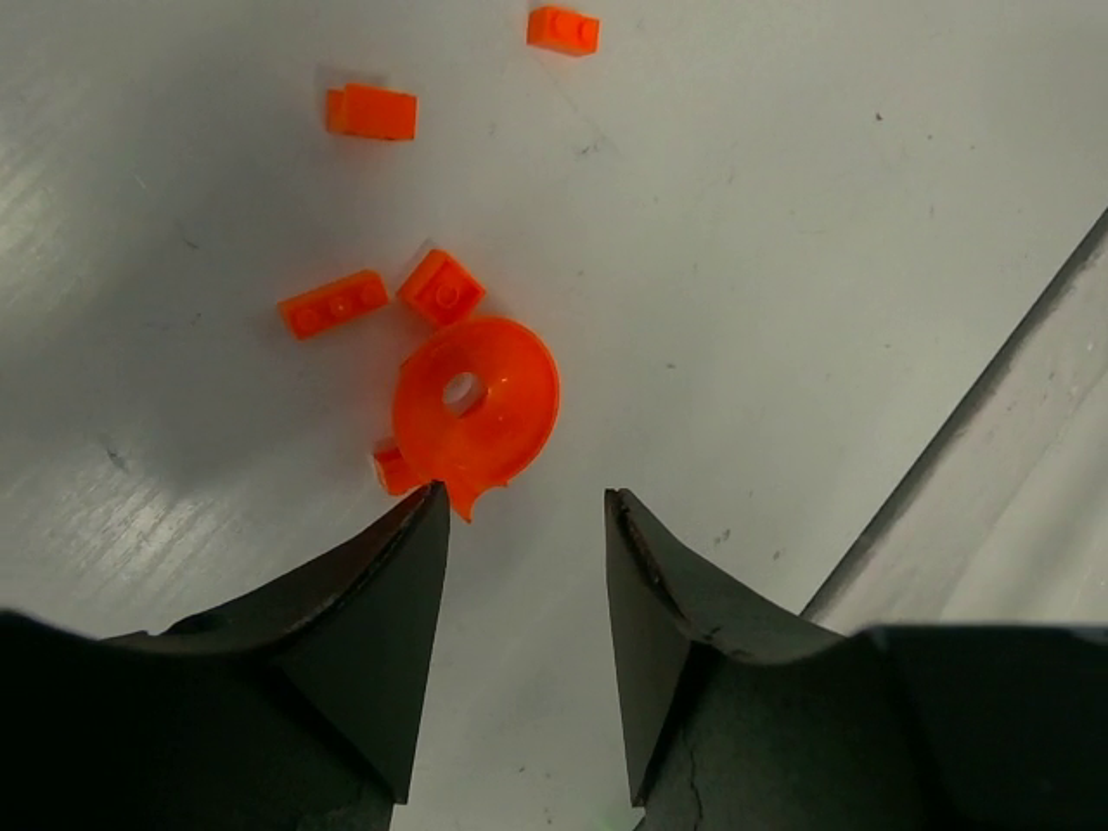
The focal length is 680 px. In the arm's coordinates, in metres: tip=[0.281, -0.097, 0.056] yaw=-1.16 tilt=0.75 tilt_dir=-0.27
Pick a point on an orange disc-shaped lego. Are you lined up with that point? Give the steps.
Orange disc-shaped lego: pixel (475, 405)
Where the gripper would land if it went straight down: (457, 445)
Error right in the image ≈ 0.008 m
Error up in the image ≈ 0.008 m
Image right, in the arm's axes = (cos(yaw), sin(yaw)) = (cos(-1.16), sin(-1.16)) = (0.399, -0.917)
Image up, in the arm's axes = (-sin(yaw), cos(yaw)) = (0.917, 0.399)
Move = error right × image right + error up × image up = 0.008 × (0.399, -0.917) + 0.008 × (0.917, 0.399) = (0.011, -0.004) m
Goal = tip + move = (0.281, -0.097) + (0.011, -0.004) = (0.292, -0.101) m
Distance to move = √(0.011² + (-0.004)²) = 0.012 m
Lined up (within 0.02 m)? 0.012 < 0.02, so yes
